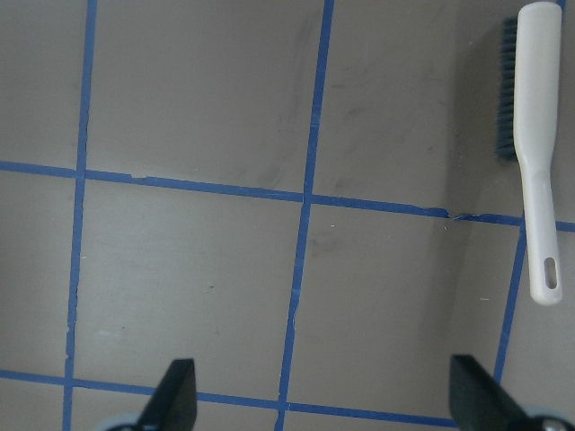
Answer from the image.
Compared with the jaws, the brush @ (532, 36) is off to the right.
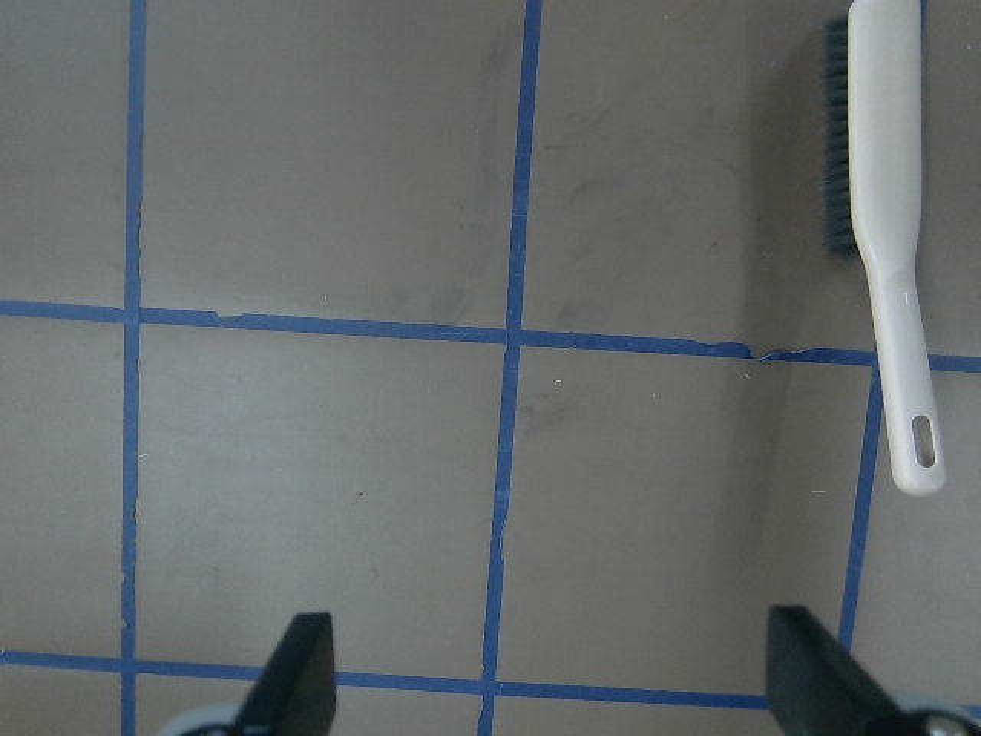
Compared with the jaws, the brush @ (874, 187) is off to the right.
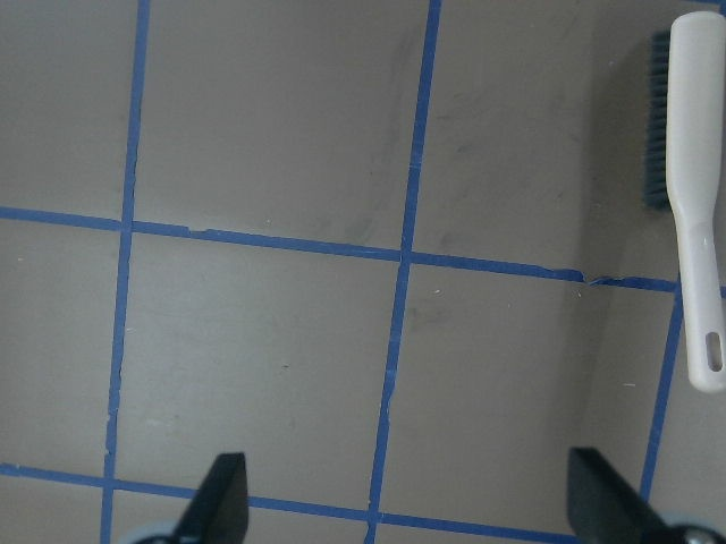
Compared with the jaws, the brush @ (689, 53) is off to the right.
